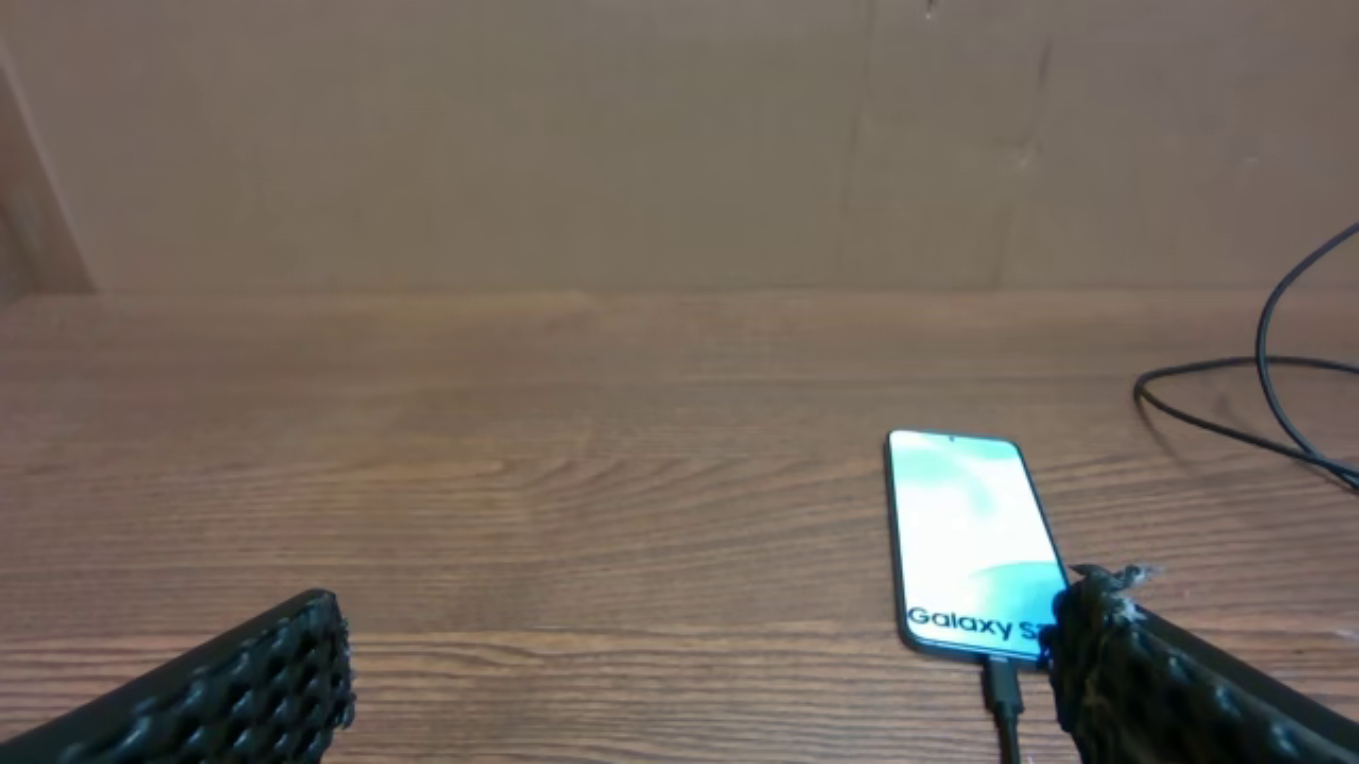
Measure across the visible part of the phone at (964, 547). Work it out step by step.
Physical size ≈ 7.9 cm
Opposite edges: (895, 552), (1051, 541)
Apparent size = √((1051 − 895)² + (552 − 541)²) = 156 px
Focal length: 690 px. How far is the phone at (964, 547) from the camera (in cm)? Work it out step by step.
Depth = focal length × physical size / apparent size = 690 × 7.9 / 156 = 34.9 cm
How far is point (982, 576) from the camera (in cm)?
31.5
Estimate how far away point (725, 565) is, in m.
0.331
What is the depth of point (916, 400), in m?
0.462
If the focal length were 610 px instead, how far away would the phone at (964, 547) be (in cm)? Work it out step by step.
Depth = focal length × physical size / apparent size = 610 × 7.9 / 156 = 30.9 cm
